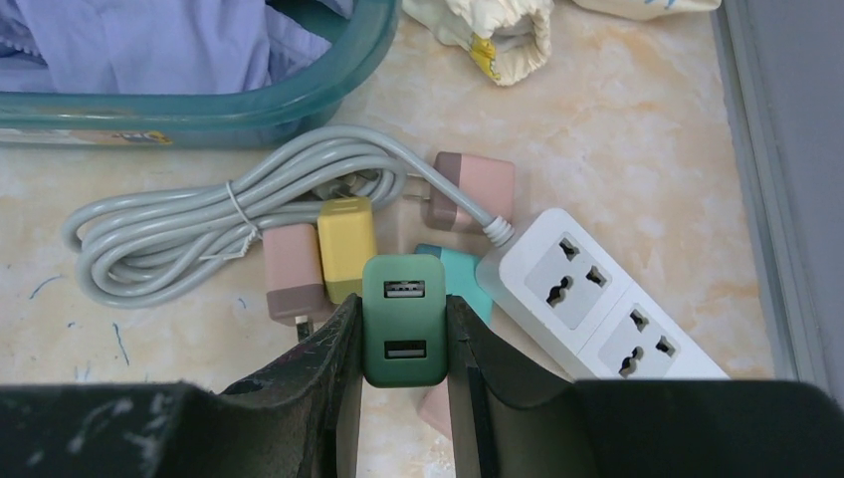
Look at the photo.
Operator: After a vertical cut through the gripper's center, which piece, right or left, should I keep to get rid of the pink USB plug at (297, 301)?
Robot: Right
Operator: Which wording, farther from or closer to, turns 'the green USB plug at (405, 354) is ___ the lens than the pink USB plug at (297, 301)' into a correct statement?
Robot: Closer to
